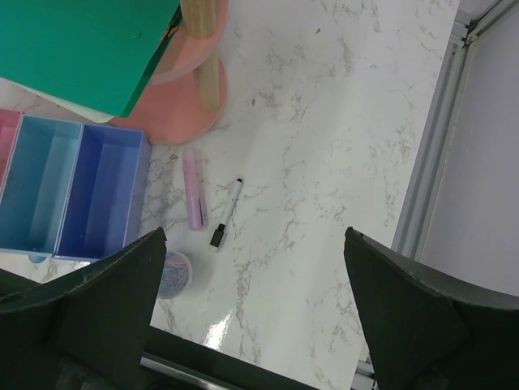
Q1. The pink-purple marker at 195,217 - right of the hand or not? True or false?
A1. false

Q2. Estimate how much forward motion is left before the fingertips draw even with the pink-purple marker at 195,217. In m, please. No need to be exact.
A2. 0.18 m

